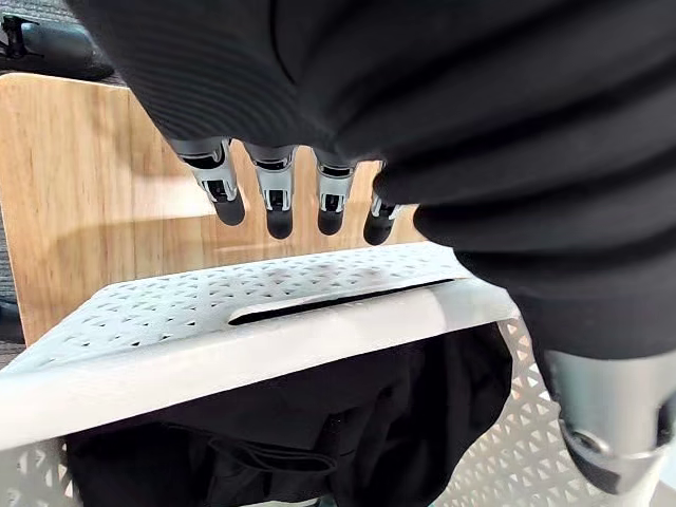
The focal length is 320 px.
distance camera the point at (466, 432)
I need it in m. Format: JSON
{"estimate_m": 0.207}

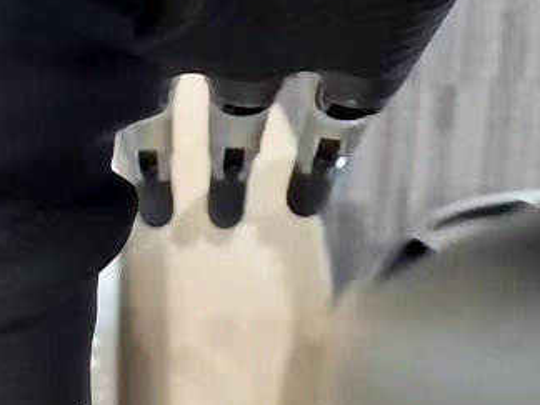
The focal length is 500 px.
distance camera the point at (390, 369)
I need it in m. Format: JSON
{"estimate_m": 0.155}

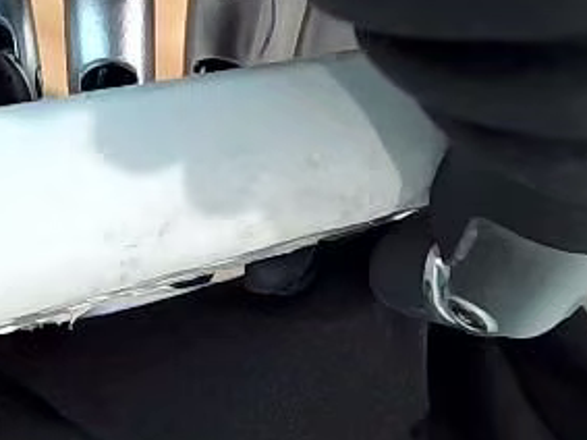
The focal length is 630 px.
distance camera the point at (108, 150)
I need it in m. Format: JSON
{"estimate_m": 0.078}

